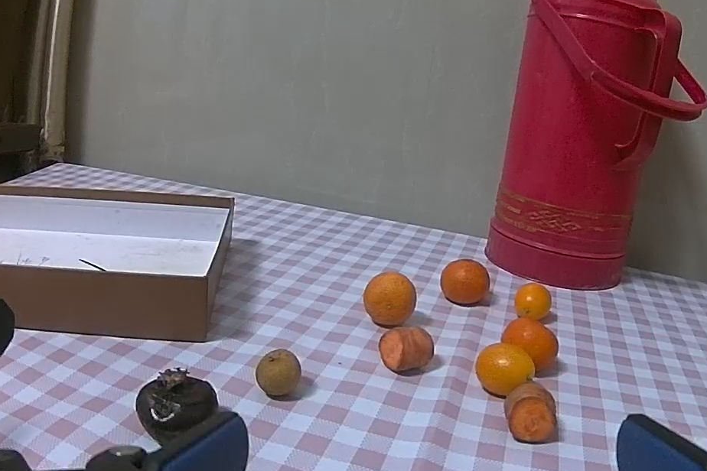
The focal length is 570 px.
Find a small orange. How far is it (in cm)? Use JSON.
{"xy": [501, 365], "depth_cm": 34.5}
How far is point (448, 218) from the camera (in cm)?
73.1
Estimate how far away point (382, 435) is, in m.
0.297
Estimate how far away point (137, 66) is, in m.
0.747
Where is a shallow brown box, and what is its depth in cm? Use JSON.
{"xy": [37, 248], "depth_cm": 43.6}
